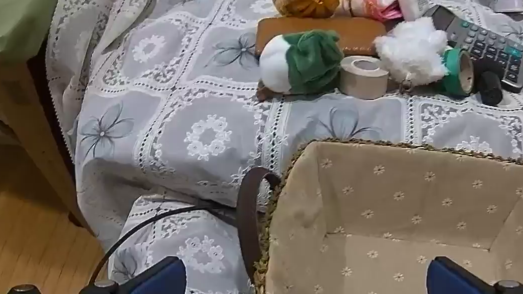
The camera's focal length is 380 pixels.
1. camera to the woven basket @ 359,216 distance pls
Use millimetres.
About 349mm.
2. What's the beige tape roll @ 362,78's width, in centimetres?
About 4.6cm.
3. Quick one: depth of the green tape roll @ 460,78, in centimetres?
About 33.7cm.
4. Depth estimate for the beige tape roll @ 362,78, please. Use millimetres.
About 337mm.
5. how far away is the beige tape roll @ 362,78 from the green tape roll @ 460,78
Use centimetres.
About 9.8cm.
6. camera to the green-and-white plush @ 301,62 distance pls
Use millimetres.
About 323mm.
